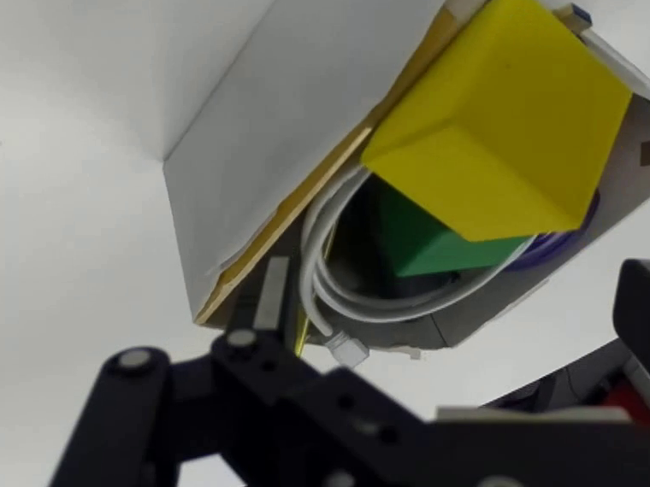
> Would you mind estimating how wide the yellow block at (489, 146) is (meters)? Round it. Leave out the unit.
0.06
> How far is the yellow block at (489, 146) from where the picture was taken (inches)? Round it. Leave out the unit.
6
